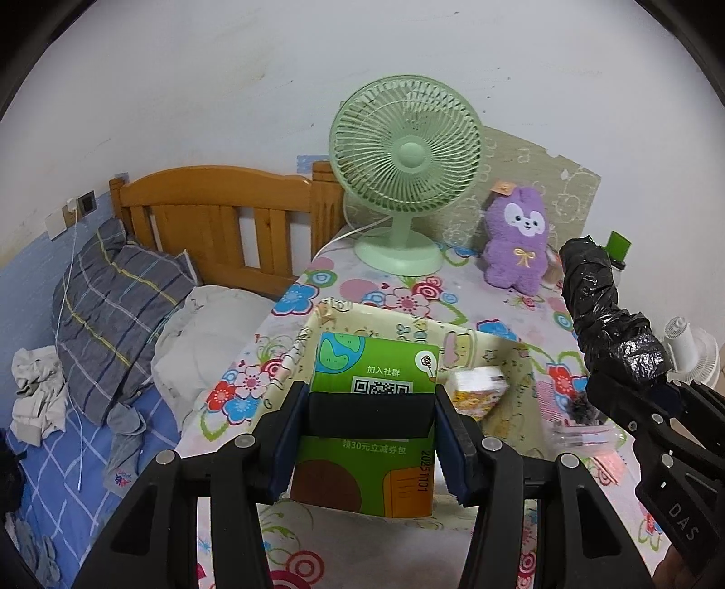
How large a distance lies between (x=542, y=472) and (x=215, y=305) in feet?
1.852

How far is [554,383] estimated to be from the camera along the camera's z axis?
1.028 feet

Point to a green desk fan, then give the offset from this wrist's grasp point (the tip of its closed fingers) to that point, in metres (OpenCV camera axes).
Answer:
(406, 150), offset (0.051, -0.242, 0.170)

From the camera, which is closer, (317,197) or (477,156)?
(477,156)

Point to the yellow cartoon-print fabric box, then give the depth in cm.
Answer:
[458, 333], 23.2 cm

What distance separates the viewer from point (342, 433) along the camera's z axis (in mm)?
96

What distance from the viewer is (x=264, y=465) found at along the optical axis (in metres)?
0.068

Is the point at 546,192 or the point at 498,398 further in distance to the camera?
the point at 546,192

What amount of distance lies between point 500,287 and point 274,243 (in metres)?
0.542

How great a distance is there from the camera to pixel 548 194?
463mm

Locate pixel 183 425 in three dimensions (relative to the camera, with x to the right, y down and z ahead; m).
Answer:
(-0.339, 0.203, 0.408)

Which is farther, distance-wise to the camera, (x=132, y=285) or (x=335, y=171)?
(x=132, y=285)

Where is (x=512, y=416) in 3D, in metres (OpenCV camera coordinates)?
(0.122, 0.084, 0.199)

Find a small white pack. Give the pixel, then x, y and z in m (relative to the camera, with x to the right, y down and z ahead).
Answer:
[480, 385], at (0.093, 0.056, 0.206)

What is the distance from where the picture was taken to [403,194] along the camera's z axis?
0.351 meters

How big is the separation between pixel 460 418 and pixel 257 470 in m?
0.069

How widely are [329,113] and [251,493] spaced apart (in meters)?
0.627

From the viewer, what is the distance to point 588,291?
0.118m

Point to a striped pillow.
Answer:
(118,308)

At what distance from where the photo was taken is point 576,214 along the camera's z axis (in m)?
0.463

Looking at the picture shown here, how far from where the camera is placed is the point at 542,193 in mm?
467

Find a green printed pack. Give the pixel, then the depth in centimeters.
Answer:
[376, 363], 10.9 centimeters
